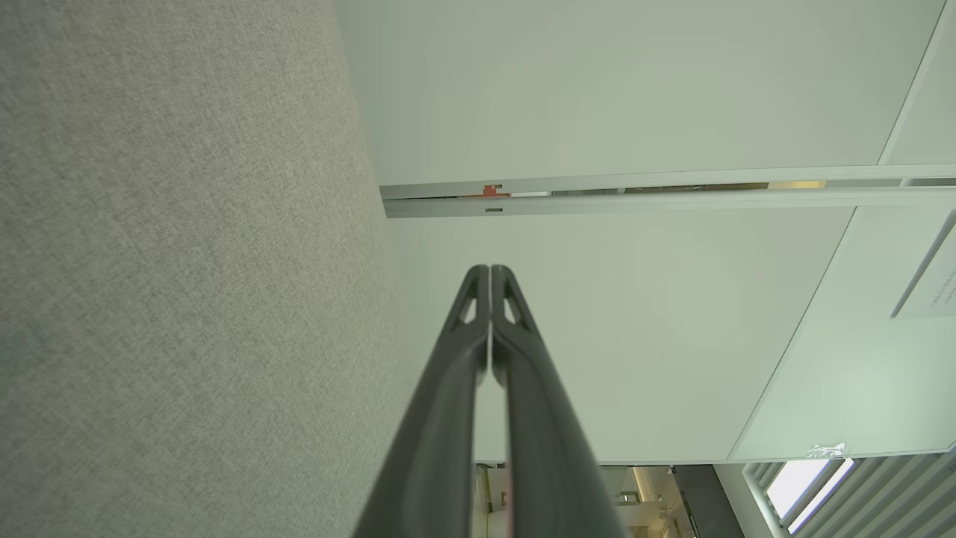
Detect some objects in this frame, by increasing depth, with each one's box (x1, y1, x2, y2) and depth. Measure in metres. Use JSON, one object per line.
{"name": "white partition panel", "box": [336, 0, 943, 185], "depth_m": 0.634}
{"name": "white partition panel", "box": [389, 208, 853, 463], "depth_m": 0.894}

